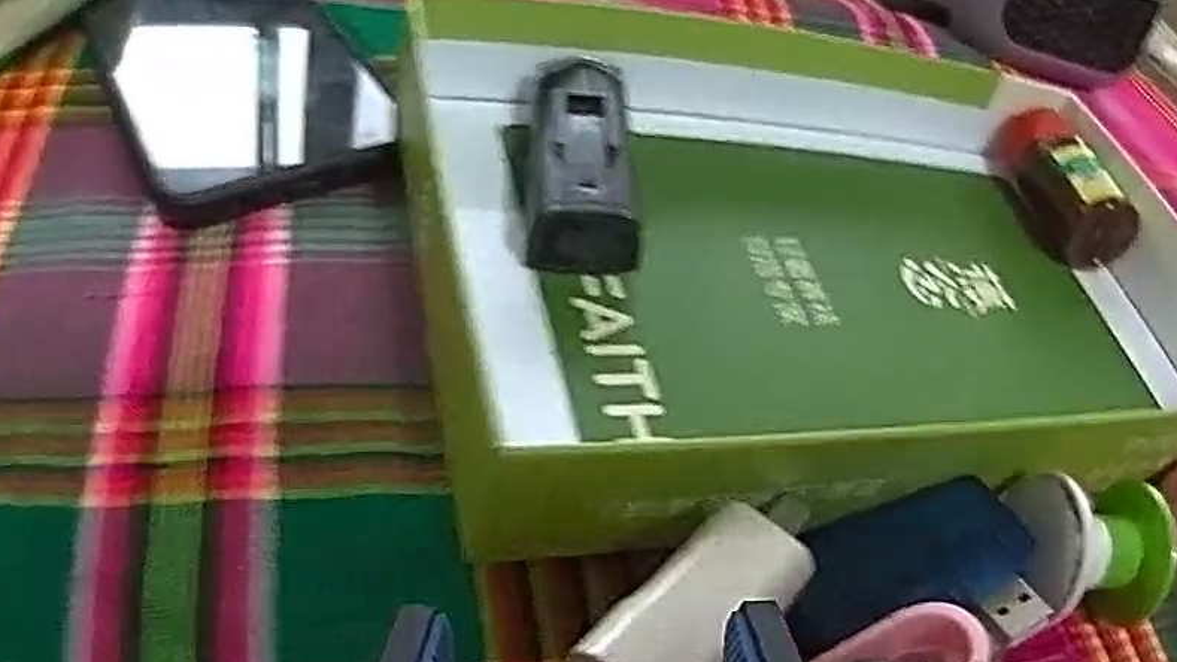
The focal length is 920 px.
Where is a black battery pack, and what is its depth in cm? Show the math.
Position in the image: (578, 163)
Edge pixels: (525, 166), (630, 166)
Span in pixels = 630 - 525 = 105 px
Physical span ≈ 2.4 cm
Depth = focal length × physical span / span in pixels = 920 × 2.4 / 105 = 21.0 cm
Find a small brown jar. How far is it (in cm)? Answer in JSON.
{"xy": [1070, 185], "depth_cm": 26.6}
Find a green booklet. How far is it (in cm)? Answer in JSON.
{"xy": [824, 289], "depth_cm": 23.3}
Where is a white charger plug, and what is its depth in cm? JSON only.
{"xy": [682, 640], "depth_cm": 13.0}
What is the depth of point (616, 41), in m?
0.248
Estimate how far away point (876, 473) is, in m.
0.165
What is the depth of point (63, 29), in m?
0.259
